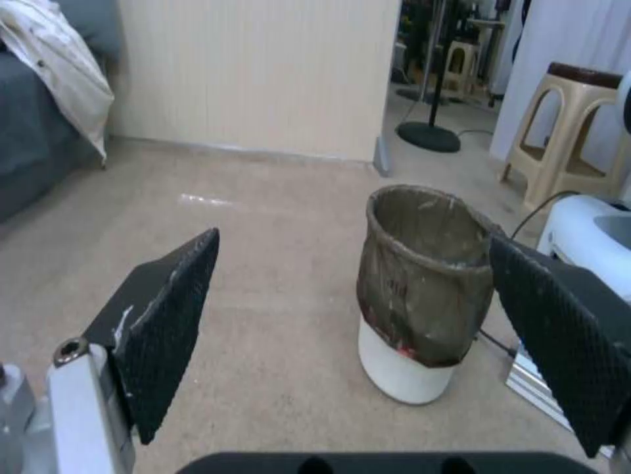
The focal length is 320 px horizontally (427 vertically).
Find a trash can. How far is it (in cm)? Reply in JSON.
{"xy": [420, 290], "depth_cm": 51.6}
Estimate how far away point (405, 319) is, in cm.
53.9
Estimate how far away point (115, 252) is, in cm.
83.0
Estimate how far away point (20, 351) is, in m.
0.575
